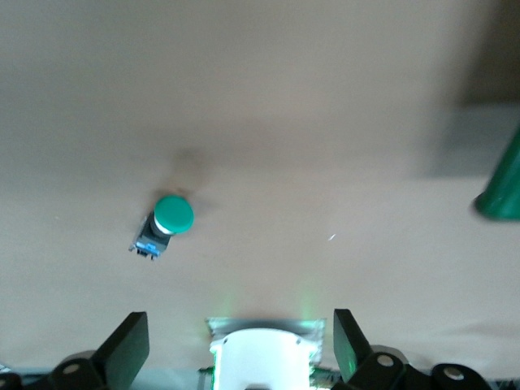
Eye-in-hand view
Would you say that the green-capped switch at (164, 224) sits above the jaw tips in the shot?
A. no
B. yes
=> B
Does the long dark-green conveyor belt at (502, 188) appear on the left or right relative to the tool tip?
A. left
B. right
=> B
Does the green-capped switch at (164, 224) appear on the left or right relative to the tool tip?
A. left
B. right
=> A
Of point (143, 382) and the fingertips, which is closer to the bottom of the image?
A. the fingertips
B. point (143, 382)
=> B
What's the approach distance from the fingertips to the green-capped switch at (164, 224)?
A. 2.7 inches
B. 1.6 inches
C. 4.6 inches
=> C
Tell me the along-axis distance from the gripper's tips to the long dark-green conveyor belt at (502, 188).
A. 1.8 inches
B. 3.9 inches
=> A
